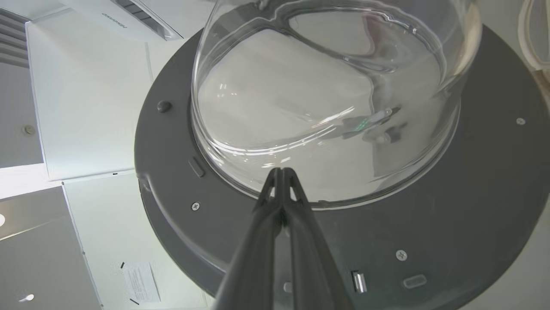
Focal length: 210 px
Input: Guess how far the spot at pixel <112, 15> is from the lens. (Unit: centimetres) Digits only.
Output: 32.2
